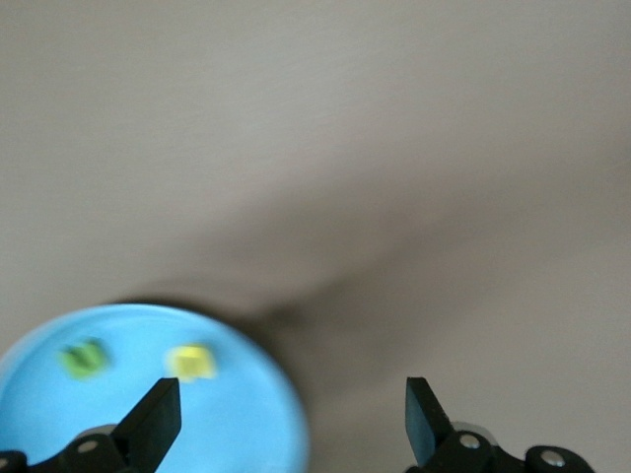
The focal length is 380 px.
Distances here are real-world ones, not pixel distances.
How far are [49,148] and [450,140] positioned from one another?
0.246m

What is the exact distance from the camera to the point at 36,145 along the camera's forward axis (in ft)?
0.753

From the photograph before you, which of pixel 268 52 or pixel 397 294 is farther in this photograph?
pixel 397 294

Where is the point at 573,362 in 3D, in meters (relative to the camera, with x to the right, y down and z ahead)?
(0.185, 0.088, 0.274)

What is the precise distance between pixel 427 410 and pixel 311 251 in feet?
0.465

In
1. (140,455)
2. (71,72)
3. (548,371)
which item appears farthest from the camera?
(548,371)

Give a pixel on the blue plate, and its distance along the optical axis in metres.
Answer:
(237, 424), 0.265 metres

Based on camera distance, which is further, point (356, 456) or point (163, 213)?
point (356, 456)

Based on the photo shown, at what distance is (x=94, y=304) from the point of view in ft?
0.826

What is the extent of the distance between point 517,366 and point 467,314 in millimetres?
57

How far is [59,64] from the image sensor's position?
0.725ft

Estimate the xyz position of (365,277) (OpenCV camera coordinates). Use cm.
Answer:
(3.1, 2.4, 25.5)

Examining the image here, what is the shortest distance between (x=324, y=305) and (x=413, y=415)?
5.00 inches

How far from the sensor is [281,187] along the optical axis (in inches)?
9.49

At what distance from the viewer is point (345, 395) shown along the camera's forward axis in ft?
0.894

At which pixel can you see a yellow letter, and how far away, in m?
(190,362), 0.251 m

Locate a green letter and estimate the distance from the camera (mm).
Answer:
(83, 358), 248 mm

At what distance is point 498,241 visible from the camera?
0.833ft

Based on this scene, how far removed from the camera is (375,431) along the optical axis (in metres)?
0.280

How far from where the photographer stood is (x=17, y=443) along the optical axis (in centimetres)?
25.3
